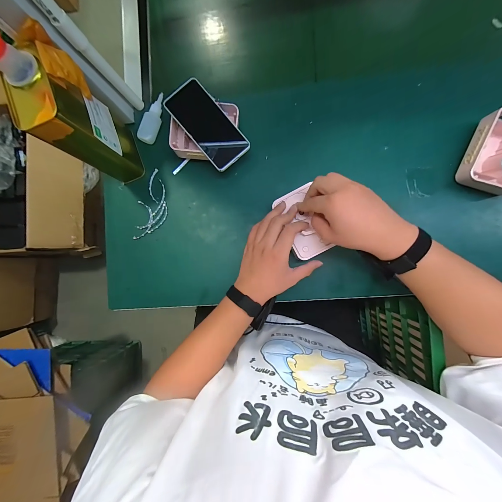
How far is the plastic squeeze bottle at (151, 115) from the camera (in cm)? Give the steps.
Edges: (162, 92), (144, 142)
Physical size across the view ≈ 11.4 cm
Size in pixels = √((162 - 144)² + (142 - 92)²) = 53 px
Focal length ≈ 220 px
Distance from the camera = focal length × physical size / size in pixels = 220 × 11.4 / 53 = 47.3 cm
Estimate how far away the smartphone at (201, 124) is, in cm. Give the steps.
Edges: (176, 89), (237, 160)
Physical size across the view ≈ 17.5 cm
Size in pixels = √((237 - 176)² + (160 - 89)²) = 94 px
Distance from the camera = focal length × physical size / size in pixels = 220 × 17.5 / 94 = 41.0 cm
